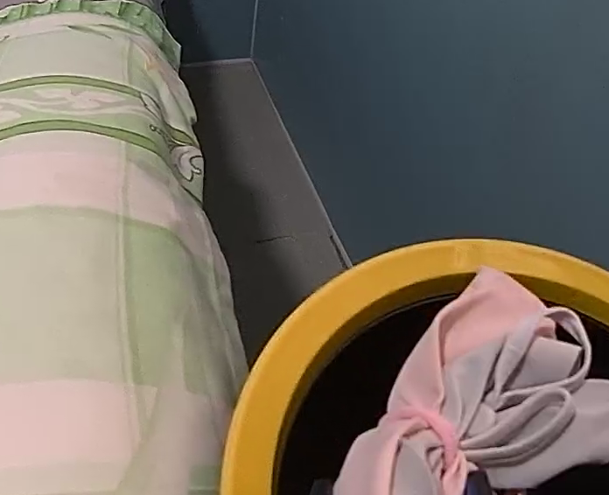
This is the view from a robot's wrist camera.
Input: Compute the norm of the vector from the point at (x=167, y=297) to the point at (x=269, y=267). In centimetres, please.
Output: 73.1 cm
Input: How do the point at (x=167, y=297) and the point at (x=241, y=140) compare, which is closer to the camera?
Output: the point at (x=167, y=297)
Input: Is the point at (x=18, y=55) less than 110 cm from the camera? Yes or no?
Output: yes
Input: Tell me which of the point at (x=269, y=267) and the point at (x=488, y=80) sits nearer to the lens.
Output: the point at (x=488, y=80)
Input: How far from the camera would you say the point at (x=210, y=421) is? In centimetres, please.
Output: 24.1 cm
